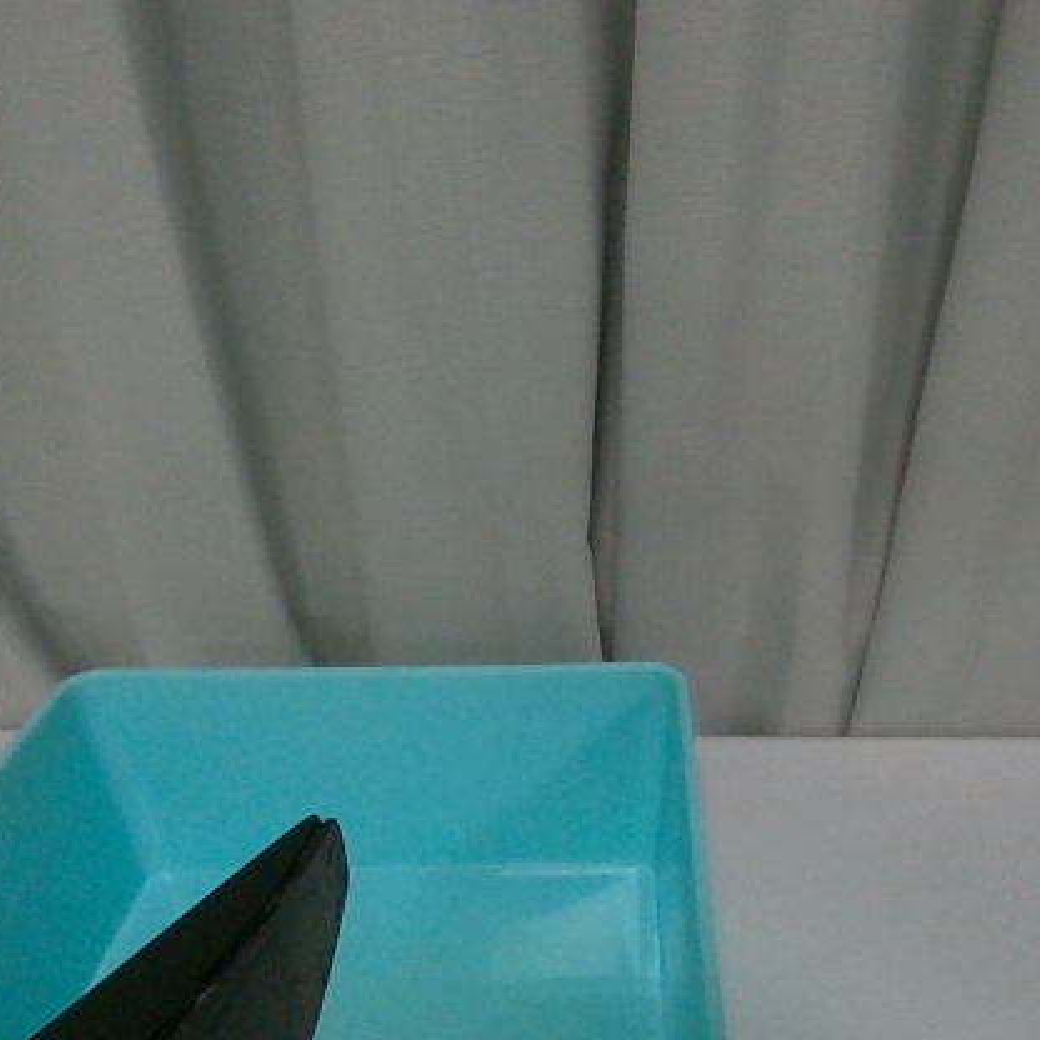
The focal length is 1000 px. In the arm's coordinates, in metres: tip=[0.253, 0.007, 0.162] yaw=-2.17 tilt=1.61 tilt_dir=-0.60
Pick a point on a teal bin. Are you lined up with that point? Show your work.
Teal bin: at (681, 726)
Where the gripper would land if it went straight down: below the picture
Error right in the picture ≈ 0.008 m
Error up in the picture ≈ 0.222 m
Picture right, in the arm's axes = (cos(yaw), sin(yaw)) = (cos(-2.17), sin(-2.17)) = (-0.564, -0.826)
Picture up, in the arm's axes = (-sin(yaw), cos(yaw)) = (0.826, -0.564)
Move = error right * picture right + error up * picture up = 0.008 * (-0.564, -0.826) + 0.222 * (0.826, -0.564) = (0.179, -0.132) m
Target = tip + move = (0.253, 0.007) + (0.179, -0.132) = (0.432, -0.125) m
Distance to move = sqrt(0.179^2 + (-0.132)^2) = 0.222 m
Lined up (within 0.02 m)? 0.222 >= 0.02, so no
